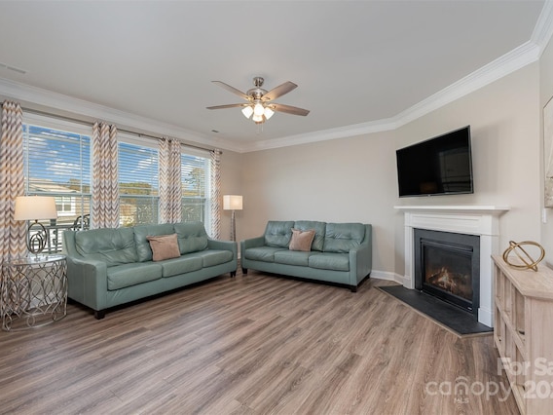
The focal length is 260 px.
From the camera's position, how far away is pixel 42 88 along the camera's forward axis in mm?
3398

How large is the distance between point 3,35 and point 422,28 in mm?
3562

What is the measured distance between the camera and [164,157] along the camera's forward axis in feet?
15.7

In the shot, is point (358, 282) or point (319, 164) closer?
point (358, 282)

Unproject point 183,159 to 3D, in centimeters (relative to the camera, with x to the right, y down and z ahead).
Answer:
(-182, -95, 529)

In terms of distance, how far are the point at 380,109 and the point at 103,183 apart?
4.26m

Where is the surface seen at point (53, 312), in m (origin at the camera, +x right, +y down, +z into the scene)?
(-2.63, 1.24, 3.24)

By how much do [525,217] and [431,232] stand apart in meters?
1.13

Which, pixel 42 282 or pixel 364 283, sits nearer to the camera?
pixel 42 282

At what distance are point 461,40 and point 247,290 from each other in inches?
152

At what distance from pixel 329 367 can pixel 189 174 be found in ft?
14.4

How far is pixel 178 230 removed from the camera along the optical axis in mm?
4623

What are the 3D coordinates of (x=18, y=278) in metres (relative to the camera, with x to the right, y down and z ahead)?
(-2.97, 0.81, 3.18)

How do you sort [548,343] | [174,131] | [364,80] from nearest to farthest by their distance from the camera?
[548,343] < [364,80] < [174,131]

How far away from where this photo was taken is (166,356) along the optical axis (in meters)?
2.31

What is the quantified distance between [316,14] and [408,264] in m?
3.52

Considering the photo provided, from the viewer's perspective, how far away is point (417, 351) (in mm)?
2290

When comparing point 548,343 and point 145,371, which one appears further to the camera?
point 145,371

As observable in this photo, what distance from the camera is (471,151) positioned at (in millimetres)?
2925

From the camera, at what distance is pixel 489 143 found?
283cm

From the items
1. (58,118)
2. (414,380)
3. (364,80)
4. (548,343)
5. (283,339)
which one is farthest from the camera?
(58,118)

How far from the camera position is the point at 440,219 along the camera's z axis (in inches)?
132

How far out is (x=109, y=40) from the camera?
2.41 metres
